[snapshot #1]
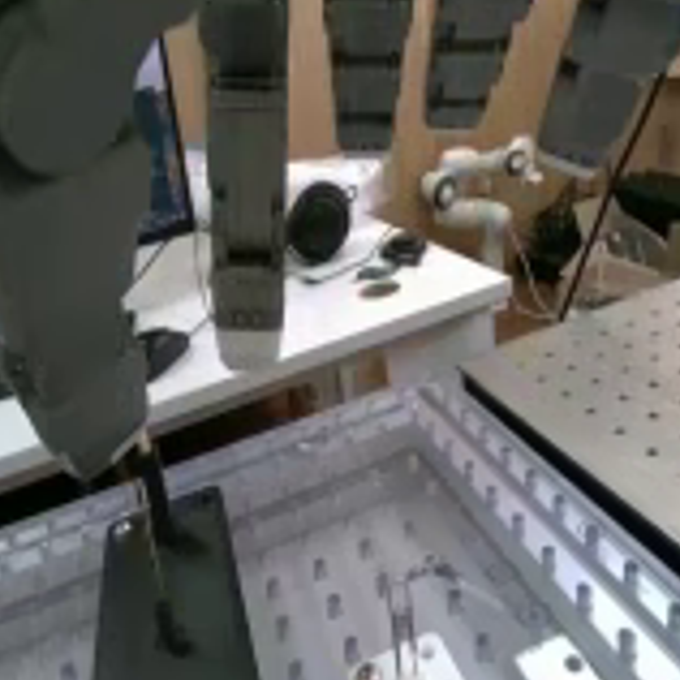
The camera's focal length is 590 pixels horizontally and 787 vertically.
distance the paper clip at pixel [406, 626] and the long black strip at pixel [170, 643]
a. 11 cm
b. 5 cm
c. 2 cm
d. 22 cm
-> a
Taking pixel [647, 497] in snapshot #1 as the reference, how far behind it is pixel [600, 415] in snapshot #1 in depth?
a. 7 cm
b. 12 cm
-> a
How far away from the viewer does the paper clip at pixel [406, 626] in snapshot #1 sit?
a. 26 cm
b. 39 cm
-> a
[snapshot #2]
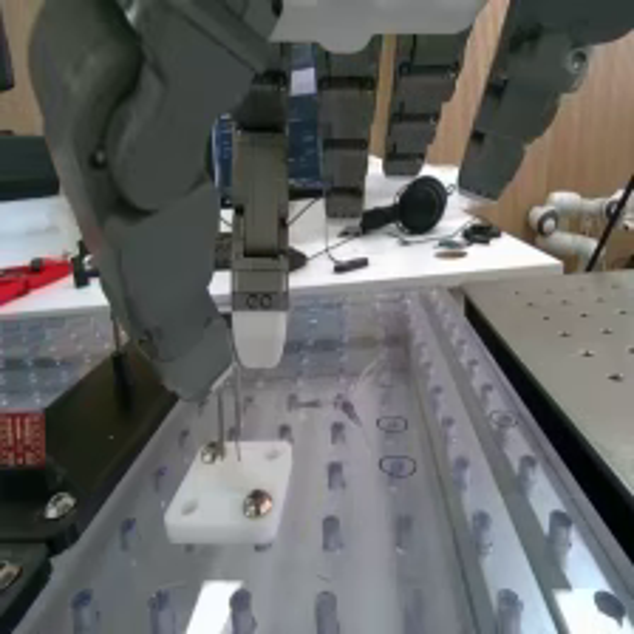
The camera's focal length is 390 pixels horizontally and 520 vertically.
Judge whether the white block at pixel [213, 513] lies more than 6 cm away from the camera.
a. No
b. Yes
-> b
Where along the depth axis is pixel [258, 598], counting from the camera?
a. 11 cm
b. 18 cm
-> a
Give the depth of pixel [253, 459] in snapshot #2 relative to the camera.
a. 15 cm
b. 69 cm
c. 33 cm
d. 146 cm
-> a
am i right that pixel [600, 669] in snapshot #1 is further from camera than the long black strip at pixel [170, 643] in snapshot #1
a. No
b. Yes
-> a
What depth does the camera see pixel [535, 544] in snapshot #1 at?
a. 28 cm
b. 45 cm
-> a
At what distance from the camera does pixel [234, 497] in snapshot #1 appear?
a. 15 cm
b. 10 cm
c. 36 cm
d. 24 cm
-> c
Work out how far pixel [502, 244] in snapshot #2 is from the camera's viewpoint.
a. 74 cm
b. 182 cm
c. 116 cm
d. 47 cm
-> a
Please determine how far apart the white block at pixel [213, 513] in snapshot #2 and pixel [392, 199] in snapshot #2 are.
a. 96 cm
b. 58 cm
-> a
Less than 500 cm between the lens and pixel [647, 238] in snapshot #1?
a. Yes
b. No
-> a
